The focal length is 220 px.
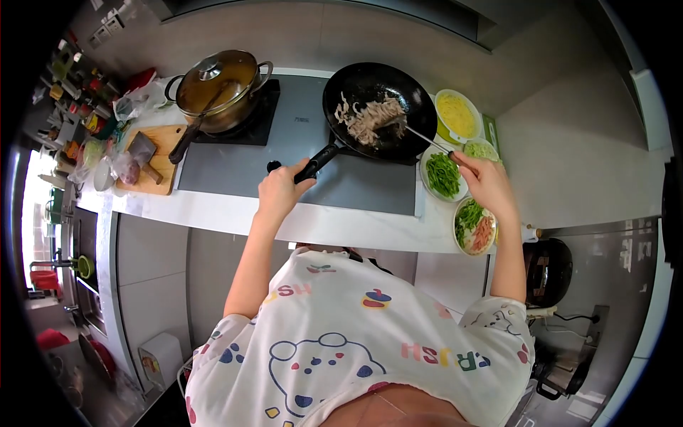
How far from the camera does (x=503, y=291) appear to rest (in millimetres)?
318

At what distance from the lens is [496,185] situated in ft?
0.97

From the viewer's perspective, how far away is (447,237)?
67.2cm

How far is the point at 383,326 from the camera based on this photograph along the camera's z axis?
248 mm

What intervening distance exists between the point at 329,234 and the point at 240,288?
12.63 inches

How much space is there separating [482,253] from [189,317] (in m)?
1.86

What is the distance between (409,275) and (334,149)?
1.25 meters

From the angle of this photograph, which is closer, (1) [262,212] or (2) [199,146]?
(1) [262,212]

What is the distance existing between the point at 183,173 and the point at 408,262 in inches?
63.25

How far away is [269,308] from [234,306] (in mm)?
141

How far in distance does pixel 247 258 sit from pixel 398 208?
45.4 cm

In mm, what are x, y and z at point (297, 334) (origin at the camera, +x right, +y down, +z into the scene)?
(-58, 142, 224)

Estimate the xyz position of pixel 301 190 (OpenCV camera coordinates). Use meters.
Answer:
(-0.089, -0.045, 0.425)

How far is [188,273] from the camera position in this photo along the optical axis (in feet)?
4.07

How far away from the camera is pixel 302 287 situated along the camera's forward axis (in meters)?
0.30

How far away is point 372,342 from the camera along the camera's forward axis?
8.66 inches

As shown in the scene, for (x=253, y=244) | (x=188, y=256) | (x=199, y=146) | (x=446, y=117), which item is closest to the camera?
(x=253, y=244)

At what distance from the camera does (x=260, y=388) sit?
15.0 centimetres

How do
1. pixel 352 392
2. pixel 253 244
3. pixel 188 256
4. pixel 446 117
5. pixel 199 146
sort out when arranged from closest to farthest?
pixel 352 392 → pixel 253 244 → pixel 199 146 → pixel 446 117 → pixel 188 256

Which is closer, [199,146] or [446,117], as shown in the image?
[199,146]

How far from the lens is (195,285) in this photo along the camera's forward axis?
51.95 inches

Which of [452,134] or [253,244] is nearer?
[253,244]

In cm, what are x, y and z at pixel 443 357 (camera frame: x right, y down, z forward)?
(11.1, 16.7, 19.5)
